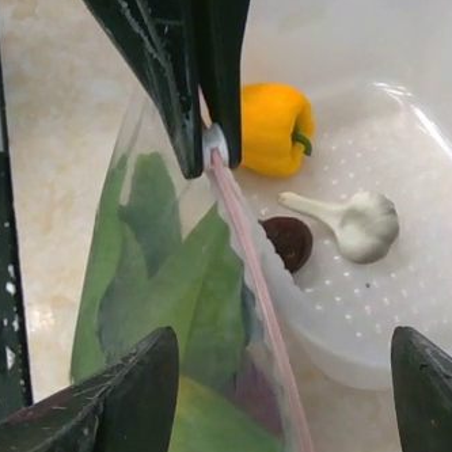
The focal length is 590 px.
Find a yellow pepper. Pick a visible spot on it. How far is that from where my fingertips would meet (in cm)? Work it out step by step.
Where the fingertips would meet: pixel (284, 340), depth: about 14.9 cm
Yellow pepper: pixel (277, 125), depth: about 49.5 cm
Ahead = object depth - fingertip depth = 49.5 - 14.9 = 34.6 cm
Right of the fingertips: about -1.5 cm
Down from the fingertips: about -13.3 cm
Distance = sqrt(ahead^2 + right^2 + down^2) = sqrt(34.6^2 + (-1.5)^2 + (-13.3)^2) = 37.1 cm
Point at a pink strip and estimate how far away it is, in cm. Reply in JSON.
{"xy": [226, 181], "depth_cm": 19.7}
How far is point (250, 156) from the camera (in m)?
0.512
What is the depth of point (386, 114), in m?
0.591
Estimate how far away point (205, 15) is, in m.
0.171
